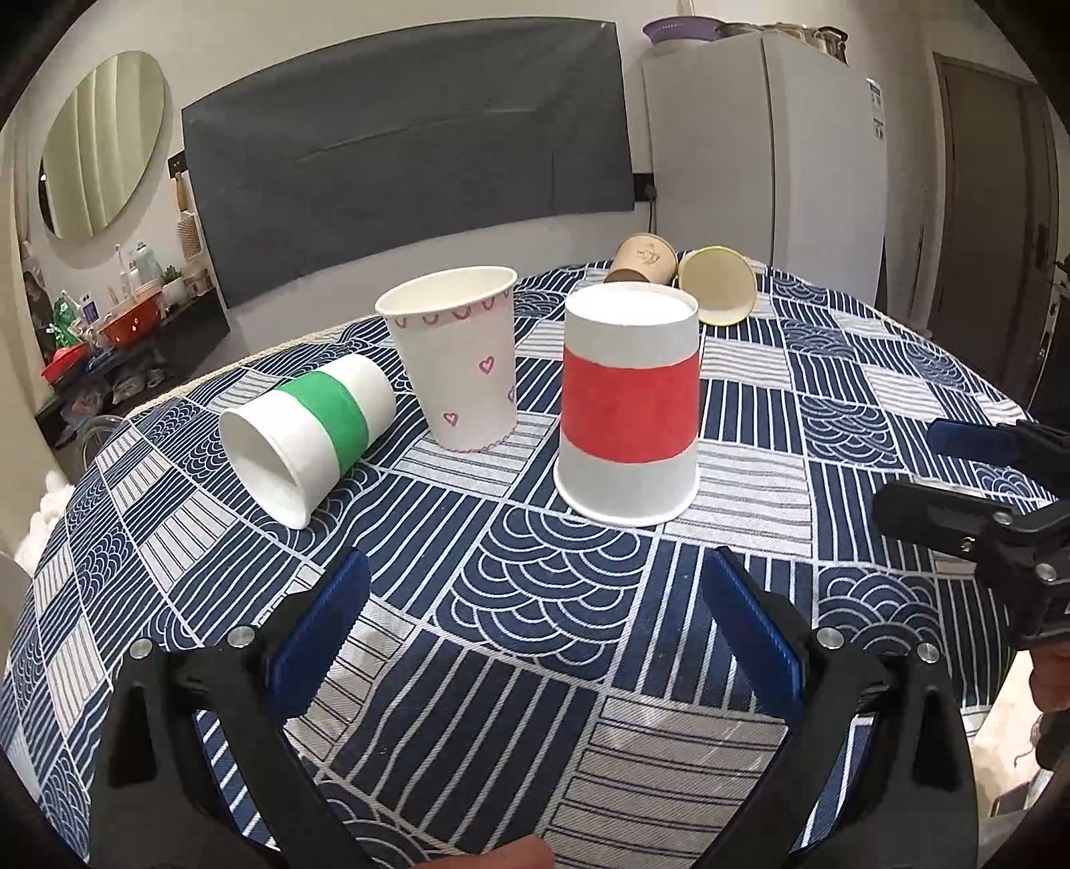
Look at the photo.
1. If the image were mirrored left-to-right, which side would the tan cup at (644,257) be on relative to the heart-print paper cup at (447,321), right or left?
Left
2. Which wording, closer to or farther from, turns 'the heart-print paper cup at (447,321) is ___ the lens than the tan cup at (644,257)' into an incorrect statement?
Farther from
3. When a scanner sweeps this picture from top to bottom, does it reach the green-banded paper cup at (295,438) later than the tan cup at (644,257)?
Yes
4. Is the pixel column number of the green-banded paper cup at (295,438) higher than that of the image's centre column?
No
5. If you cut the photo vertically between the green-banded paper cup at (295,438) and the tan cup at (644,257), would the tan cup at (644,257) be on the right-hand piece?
Yes
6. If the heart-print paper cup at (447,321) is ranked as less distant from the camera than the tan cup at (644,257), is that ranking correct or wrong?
Correct
